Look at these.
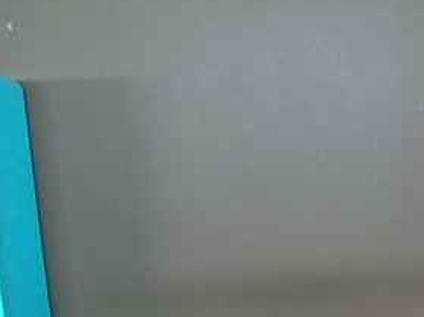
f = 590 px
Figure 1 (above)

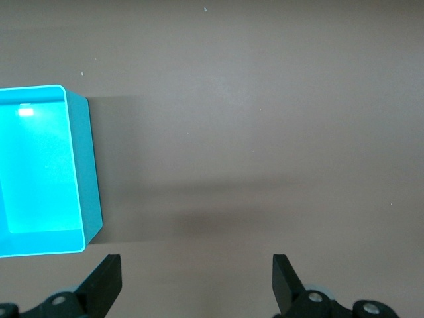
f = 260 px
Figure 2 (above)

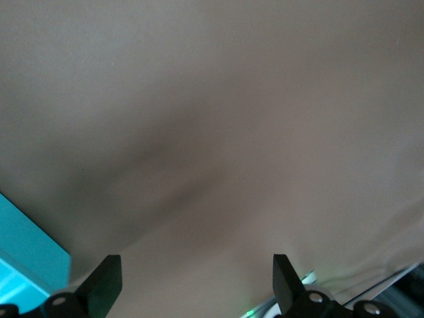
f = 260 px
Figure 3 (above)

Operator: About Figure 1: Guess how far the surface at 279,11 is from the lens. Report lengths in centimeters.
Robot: 56.3 cm
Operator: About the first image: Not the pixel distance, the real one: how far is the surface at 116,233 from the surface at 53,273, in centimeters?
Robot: 7.5 cm
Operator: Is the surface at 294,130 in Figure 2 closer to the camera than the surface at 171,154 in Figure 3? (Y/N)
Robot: N
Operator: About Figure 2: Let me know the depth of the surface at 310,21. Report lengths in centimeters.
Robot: 53.2 cm
